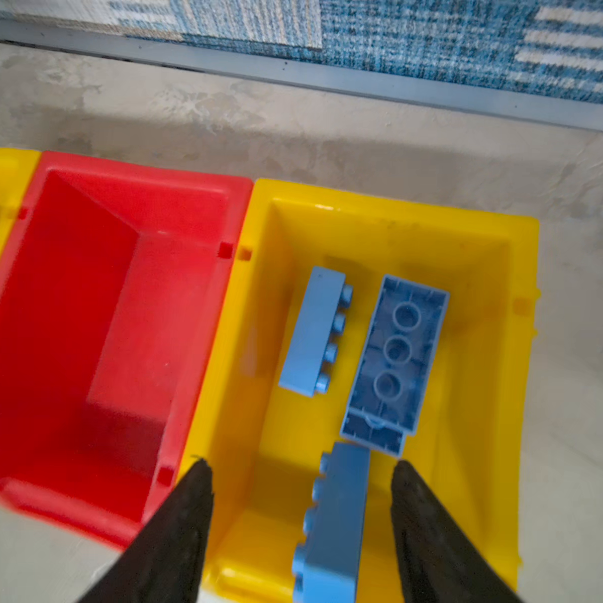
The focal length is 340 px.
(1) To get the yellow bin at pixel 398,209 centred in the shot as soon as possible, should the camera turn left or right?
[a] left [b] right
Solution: b
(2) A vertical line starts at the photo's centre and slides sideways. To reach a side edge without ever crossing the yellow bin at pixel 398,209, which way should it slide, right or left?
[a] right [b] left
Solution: b
